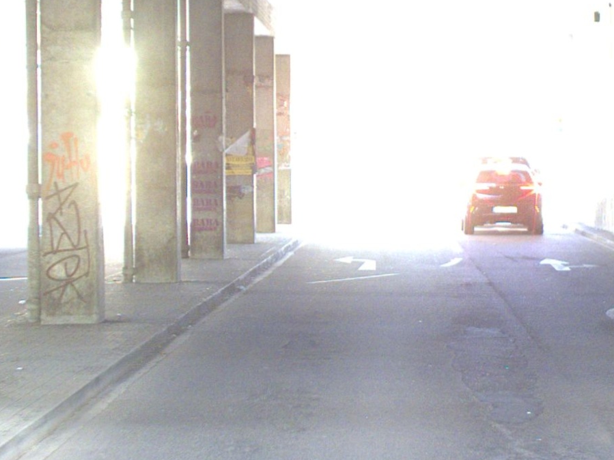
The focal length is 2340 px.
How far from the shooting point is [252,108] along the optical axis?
41566 millimetres

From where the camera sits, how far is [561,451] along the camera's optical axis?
41.5ft

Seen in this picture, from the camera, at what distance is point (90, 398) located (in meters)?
14.2

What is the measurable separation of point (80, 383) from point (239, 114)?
19.7 metres

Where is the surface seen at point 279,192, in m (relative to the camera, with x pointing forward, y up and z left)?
(48.67, 0.77, 0.56)

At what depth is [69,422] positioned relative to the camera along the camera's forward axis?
1317 centimetres

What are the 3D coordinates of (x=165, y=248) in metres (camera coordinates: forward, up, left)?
(27.49, -0.22, 1.65)

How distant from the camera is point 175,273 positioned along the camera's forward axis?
2746cm

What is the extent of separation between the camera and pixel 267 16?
41.5 m

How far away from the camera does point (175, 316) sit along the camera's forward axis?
21692 mm

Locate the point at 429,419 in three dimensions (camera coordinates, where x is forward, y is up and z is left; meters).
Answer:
(13.98, -1.12, -0.73)

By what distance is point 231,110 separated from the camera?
34.5 m

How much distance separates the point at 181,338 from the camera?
19.5m
